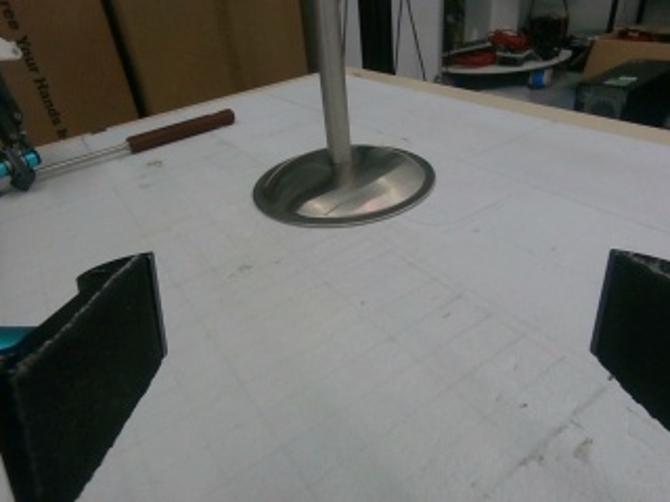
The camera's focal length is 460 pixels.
the spot at pixel (488, 291) distance from lens - 24cm
greater camera distance (the spot at pixel (461, 419), the spot at pixel (258, 122)) - The spot at pixel (258, 122)
range to the spot at pixel (235, 281) - 27cm
the spot at pixel (520, 245) range from camera - 27cm
the spot at pixel (591, 134) camera range - 40cm
distance from camera to the spot at pixel (212, 80) - 147cm
